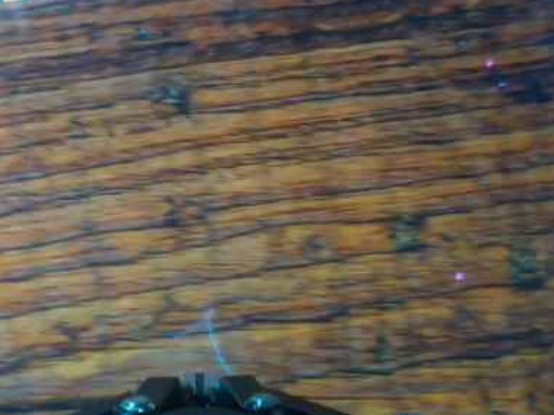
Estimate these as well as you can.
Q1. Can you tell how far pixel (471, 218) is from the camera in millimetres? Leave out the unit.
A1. 448

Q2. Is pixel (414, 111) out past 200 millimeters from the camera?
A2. yes

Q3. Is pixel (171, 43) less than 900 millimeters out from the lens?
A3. yes

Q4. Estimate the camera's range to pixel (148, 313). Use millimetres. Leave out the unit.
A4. 432

